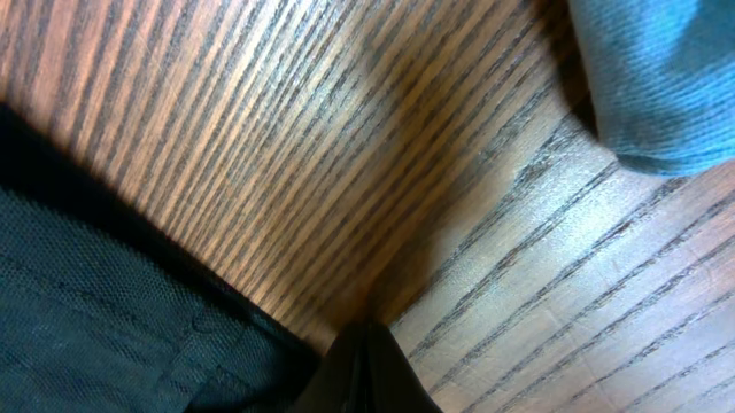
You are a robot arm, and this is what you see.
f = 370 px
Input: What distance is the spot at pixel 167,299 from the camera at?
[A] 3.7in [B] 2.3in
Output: A
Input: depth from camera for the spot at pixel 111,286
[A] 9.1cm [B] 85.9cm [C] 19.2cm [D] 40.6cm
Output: A
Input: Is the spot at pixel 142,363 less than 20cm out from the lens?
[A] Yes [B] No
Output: A
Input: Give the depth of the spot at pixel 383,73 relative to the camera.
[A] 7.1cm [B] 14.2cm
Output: A
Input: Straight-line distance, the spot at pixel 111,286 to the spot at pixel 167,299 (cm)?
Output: 1.3cm
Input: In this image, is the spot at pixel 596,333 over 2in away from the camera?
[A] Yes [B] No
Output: A
